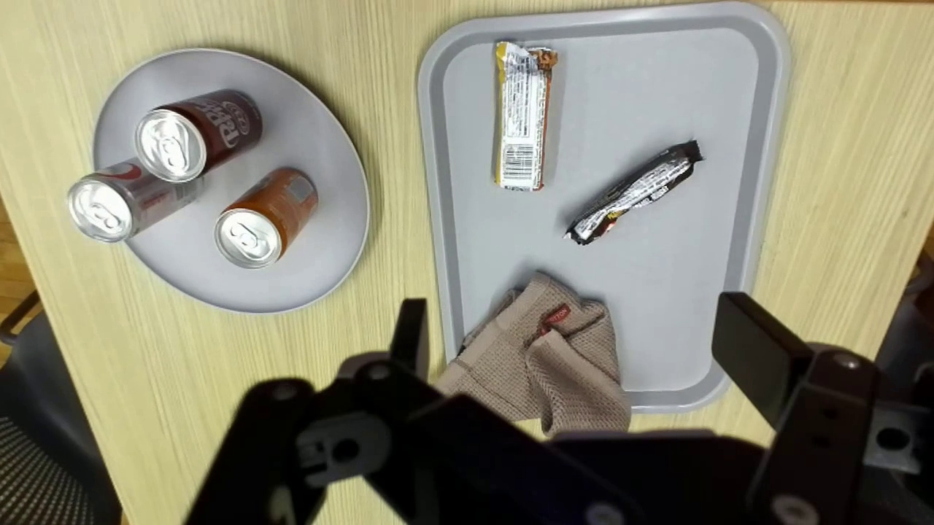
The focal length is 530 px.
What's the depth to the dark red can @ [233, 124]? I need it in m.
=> 0.435 meters.
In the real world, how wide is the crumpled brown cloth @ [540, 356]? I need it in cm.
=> 16.2 centimeters.
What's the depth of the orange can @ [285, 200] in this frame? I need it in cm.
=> 45.2 centimeters.
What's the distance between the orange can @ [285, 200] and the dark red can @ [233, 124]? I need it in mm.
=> 73 millimeters.
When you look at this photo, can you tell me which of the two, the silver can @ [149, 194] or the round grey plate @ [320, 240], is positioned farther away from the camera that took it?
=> The round grey plate.
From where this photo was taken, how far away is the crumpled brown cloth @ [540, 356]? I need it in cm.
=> 54.2 centimeters.
